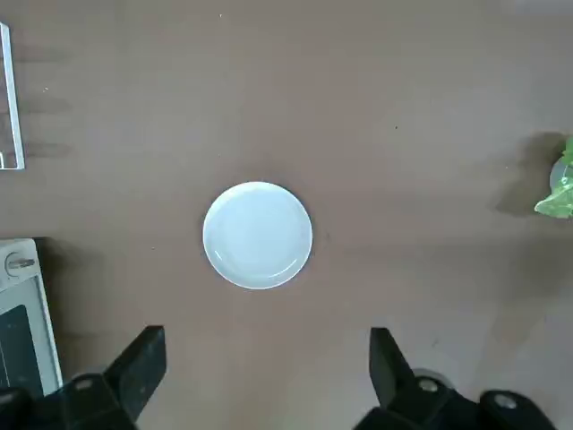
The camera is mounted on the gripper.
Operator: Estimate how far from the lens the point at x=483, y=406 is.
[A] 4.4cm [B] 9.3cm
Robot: B
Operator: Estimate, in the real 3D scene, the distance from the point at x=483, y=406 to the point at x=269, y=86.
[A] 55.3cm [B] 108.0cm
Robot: A
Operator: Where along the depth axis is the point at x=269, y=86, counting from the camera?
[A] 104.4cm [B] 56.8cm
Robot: B
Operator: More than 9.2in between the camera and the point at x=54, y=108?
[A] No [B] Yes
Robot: B
